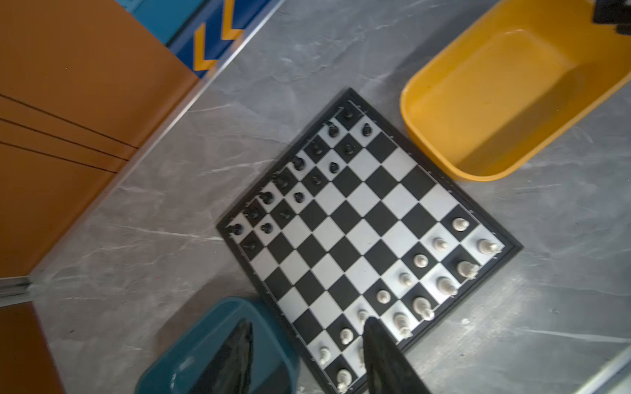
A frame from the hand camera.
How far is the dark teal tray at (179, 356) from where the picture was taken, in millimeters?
about 396 mm
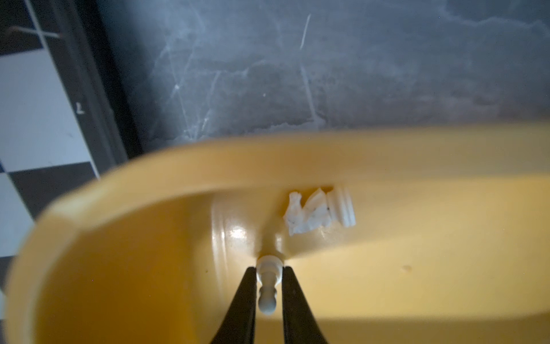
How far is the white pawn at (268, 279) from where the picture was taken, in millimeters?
about 94 mm
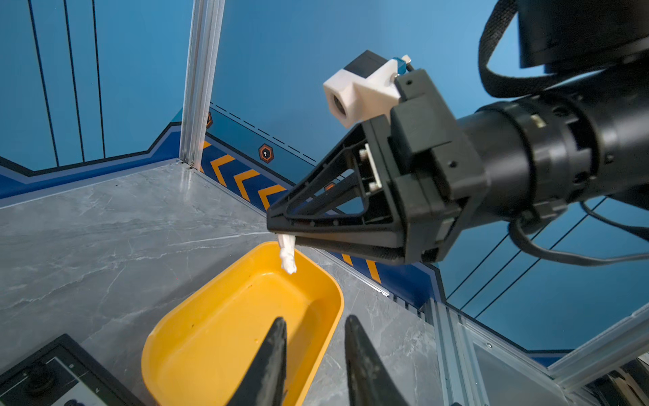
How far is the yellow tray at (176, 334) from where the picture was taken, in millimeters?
about 265 mm
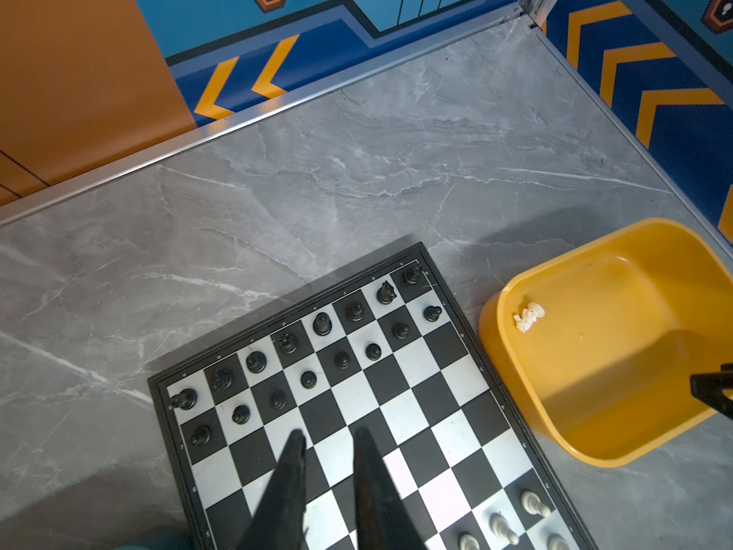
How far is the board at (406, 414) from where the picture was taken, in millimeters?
about 308 mm
